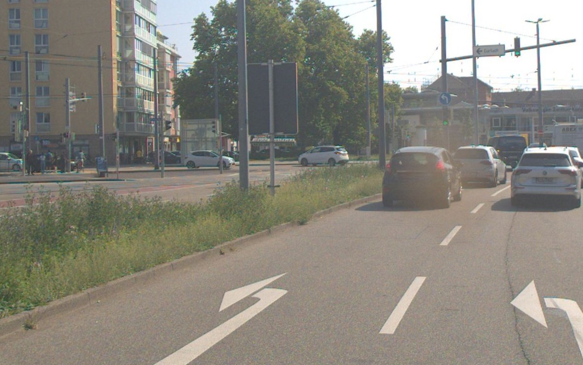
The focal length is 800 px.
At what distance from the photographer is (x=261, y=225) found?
13549mm

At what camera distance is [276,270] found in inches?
390

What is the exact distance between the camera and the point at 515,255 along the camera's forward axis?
1079 centimetres

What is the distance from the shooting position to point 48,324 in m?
7.18

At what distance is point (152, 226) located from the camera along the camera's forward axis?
1153cm

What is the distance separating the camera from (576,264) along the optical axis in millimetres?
10156

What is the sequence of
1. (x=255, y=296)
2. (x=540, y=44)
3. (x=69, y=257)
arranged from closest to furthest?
1. (x=255, y=296)
2. (x=69, y=257)
3. (x=540, y=44)

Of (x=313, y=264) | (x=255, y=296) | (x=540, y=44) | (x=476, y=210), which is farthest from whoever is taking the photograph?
(x=540, y=44)

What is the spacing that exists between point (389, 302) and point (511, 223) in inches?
324

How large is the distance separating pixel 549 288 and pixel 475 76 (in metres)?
36.9

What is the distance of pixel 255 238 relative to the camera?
42.7ft

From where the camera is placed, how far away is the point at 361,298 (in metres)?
8.03

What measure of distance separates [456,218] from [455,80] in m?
21.4

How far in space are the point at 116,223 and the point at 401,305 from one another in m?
4.60

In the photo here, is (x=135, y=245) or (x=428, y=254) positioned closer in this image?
(x=135, y=245)

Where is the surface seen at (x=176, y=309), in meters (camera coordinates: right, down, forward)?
(-1.08, 1.14, 7.77)

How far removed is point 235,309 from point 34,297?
190 centimetres

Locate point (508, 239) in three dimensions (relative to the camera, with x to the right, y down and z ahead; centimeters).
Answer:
(354, 89, 1290)

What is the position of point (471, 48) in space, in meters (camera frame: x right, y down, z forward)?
(8.36, -5.92, 36.49)

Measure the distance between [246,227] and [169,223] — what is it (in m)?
1.28

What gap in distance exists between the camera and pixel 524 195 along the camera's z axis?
19119mm

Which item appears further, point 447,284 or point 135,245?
point 135,245

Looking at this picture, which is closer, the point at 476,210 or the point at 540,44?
the point at 476,210
